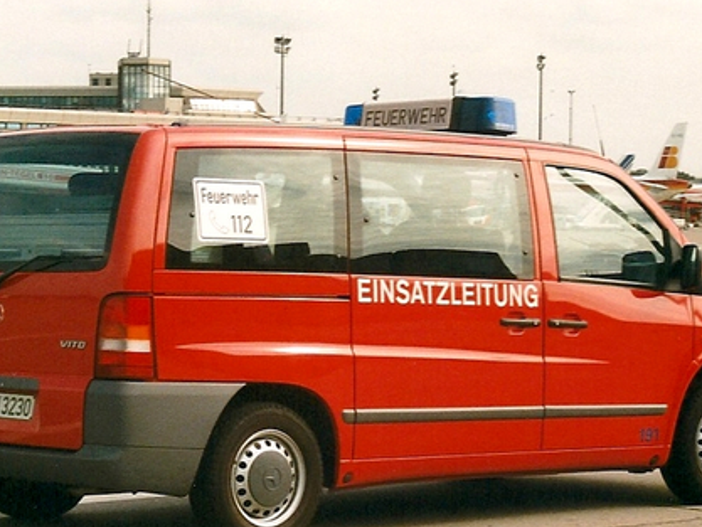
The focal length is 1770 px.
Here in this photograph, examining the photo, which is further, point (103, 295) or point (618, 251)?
point (618, 251)

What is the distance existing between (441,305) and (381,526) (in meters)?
1.16

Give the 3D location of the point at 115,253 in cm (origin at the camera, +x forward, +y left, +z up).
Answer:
(722, 97, 4)

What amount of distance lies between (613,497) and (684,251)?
1445 mm

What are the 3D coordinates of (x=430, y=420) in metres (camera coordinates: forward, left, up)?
(8.06, -0.36, -0.72)

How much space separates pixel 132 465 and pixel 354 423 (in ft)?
3.64

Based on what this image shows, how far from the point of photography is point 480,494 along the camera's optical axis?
9.63m

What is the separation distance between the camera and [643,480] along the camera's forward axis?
10.3 meters

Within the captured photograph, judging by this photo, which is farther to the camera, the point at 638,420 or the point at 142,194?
the point at 638,420

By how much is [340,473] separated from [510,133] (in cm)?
213

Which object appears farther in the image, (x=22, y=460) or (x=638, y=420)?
(x=638, y=420)

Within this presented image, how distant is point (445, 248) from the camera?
8111mm

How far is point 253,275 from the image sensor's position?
750 cm

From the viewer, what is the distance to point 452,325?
8.11 metres

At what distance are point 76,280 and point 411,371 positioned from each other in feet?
5.33

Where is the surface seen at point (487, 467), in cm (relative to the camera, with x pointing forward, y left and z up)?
(833, -64, -96)

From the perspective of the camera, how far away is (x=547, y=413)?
8484 millimetres

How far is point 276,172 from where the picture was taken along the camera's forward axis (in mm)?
7647

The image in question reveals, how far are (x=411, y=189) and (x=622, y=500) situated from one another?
7.89 feet

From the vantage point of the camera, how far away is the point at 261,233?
7531 mm

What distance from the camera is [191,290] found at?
732 centimetres
